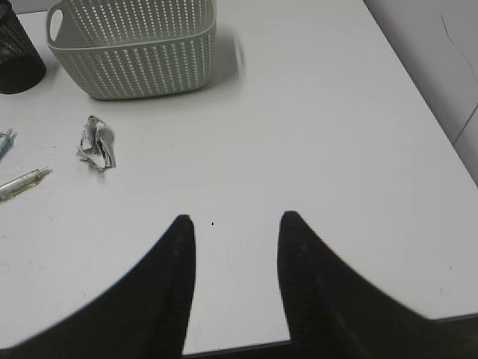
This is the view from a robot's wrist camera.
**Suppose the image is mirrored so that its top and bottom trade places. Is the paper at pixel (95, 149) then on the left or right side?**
left

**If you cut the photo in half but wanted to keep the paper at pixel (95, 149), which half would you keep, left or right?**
left

